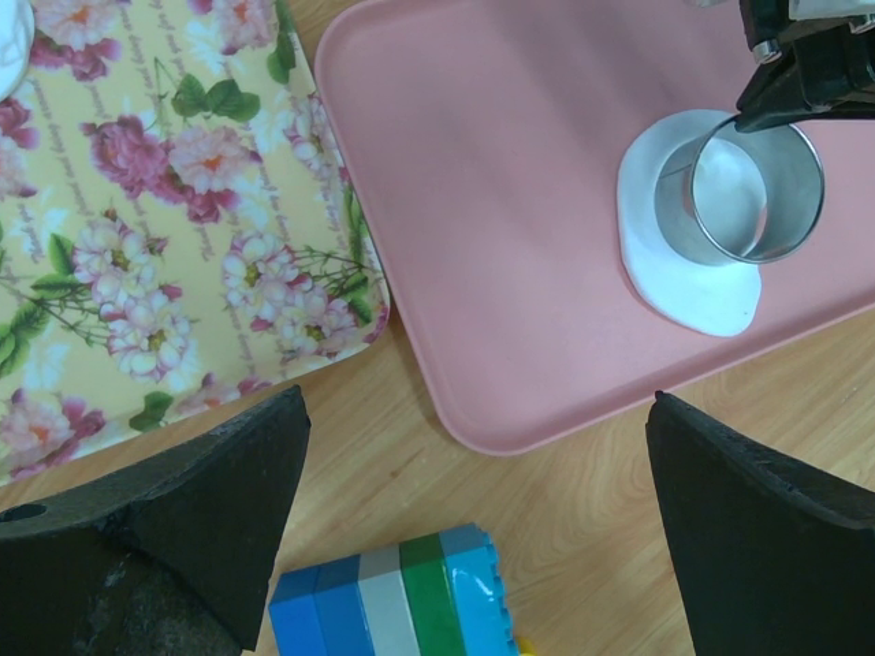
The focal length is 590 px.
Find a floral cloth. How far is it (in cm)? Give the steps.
Pixel: (140, 274)
Edges: (29, 70), (159, 426)
Apparent size = √((159 − 29)² + (426 − 70)²) = 379 px
Physical size ≈ 16.4 cm
Depth = focal length × physical size ÷ apparent size = 590 × 16.4 ÷ 379 = 25.5 cm
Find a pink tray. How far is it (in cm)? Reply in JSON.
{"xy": [494, 96], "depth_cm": 28.7}
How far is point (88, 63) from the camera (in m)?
0.256
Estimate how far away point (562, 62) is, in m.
0.292
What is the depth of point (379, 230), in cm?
28.0
